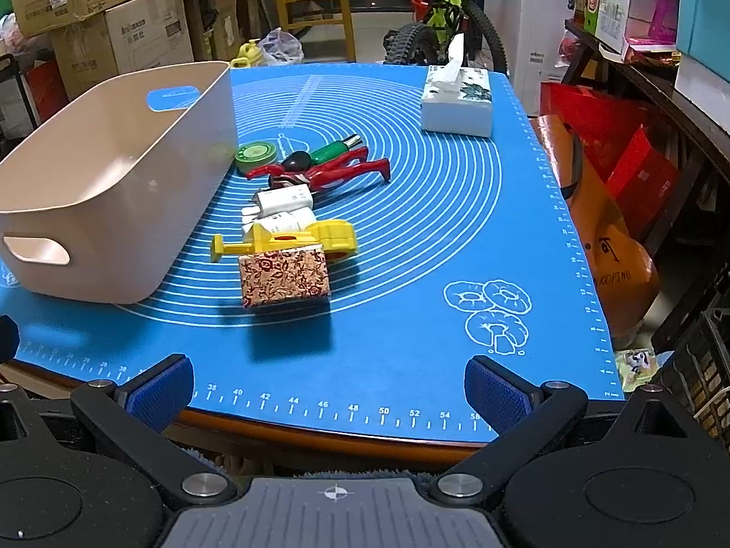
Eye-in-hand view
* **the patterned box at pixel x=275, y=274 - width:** 3.5 cm.
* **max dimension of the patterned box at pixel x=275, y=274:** 5.9 cm.
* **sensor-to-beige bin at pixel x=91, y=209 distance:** 26.8 cm.
